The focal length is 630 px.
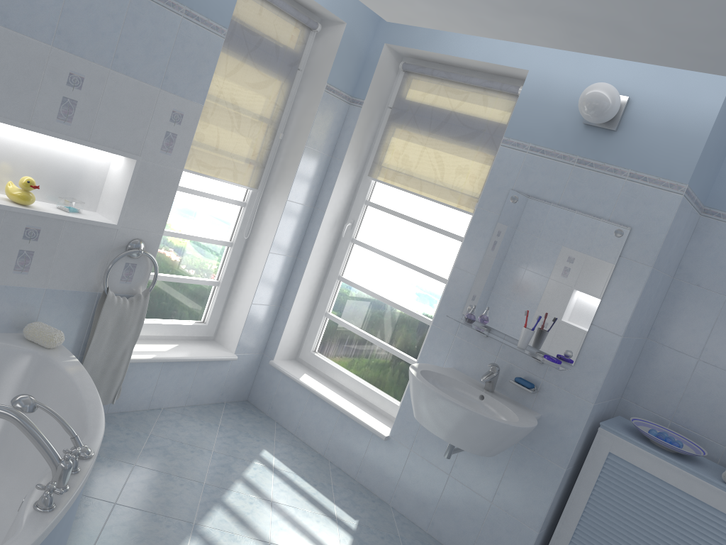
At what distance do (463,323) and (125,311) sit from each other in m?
1.65

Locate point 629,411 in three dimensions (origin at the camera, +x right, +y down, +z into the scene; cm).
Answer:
(137, 71, 323)

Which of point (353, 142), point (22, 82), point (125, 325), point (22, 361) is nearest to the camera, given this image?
point (22, 82)

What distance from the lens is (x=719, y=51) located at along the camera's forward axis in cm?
211

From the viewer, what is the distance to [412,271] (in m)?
3.72

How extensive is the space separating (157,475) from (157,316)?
985 mm

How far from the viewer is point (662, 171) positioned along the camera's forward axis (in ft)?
9.11

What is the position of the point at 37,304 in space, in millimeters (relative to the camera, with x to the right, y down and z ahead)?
(-1444, 140, 2794)

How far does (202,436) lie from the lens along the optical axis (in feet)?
11.2

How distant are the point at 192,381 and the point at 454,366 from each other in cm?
154

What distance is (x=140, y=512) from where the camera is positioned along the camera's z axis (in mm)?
2601

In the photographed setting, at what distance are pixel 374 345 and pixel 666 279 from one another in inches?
65.0

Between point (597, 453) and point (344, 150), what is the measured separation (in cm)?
219

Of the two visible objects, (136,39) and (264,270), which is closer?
(136,39)

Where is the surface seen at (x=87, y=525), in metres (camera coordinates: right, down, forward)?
(-1.06, 0.97, 2.41)

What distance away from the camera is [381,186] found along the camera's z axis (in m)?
3.91

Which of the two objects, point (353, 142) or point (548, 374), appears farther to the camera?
point (353, 142)

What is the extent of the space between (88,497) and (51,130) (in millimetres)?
1511

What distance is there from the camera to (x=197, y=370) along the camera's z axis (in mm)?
3679

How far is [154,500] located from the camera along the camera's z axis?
271cm

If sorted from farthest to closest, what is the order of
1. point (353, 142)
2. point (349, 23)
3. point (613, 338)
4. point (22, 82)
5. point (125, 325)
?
point (353, 142)
point (349, 23)
point (125, 325)
point (613, 338)
point (22, 82)

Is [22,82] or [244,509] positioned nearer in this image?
[22,82]

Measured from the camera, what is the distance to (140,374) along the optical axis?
133 inches
